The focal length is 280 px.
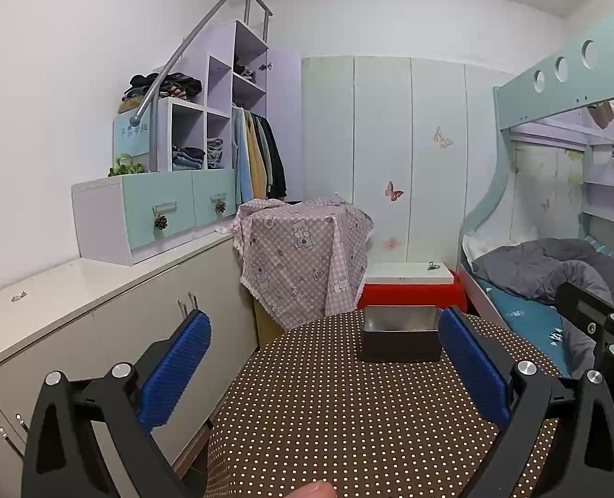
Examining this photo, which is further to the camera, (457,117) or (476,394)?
(457,117)

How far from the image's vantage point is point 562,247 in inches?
46.94

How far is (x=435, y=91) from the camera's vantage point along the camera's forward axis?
5.052 feet

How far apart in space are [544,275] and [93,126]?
2.183 meters

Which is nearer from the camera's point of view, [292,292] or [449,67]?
[292,292]

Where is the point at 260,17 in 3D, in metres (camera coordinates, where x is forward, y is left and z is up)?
(1.590, 0.391, 1.742)

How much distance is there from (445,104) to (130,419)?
2.049 metres

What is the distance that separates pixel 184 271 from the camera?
914 millimetres

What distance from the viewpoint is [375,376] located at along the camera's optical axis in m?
0.419

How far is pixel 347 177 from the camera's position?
1844mm

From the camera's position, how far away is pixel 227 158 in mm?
1387

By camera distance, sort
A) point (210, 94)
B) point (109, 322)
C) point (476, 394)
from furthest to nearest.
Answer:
point (210, 94) > point (109, 322) > point (476, 394)

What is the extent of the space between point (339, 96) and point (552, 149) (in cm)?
165.7

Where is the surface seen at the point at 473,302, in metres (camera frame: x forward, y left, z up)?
(1.437, -0.970, -0.333)

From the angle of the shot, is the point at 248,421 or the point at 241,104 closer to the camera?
the point at 248,421

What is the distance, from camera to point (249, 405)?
36.4cm

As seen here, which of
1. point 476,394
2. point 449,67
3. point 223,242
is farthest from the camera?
point 449,67

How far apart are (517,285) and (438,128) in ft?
3.706

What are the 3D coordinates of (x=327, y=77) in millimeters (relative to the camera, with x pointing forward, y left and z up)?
(1683, -124, 1177)

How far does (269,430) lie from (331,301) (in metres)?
0.894

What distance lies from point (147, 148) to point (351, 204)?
4.051 feet

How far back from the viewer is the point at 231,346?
1.228m

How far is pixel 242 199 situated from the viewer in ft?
4.687
